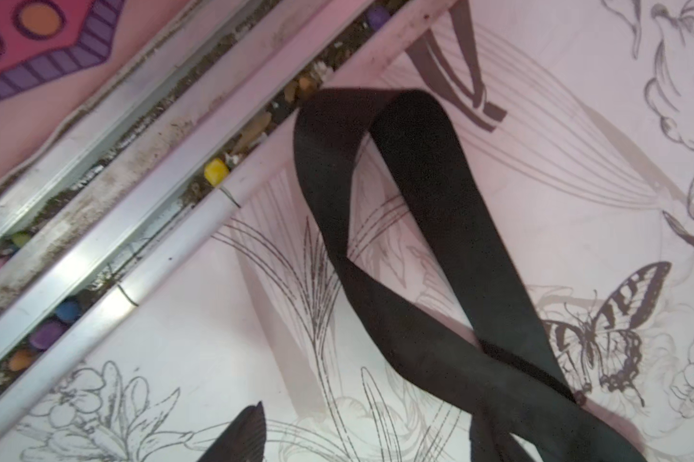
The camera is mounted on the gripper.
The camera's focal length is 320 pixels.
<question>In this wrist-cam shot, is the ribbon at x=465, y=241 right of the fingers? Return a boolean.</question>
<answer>True</answer>
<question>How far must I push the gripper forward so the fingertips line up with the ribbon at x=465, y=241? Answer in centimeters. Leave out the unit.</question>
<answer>4.5</answer>
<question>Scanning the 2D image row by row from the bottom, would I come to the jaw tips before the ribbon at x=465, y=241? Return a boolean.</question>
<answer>True</answer>
